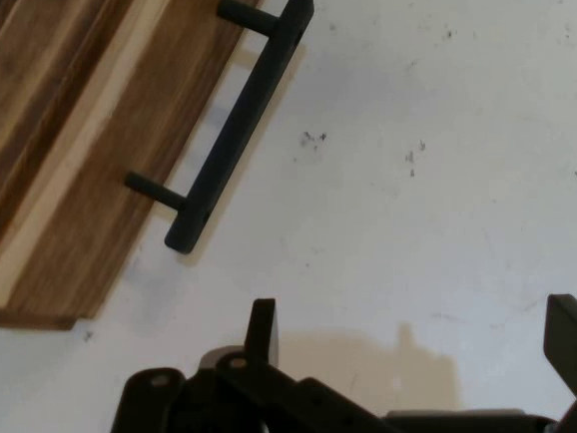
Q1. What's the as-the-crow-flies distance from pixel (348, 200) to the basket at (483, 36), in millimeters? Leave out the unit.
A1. Can't see any basket

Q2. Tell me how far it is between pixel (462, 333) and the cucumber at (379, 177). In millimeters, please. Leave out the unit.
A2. Not found

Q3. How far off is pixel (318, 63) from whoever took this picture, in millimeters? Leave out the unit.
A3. 445

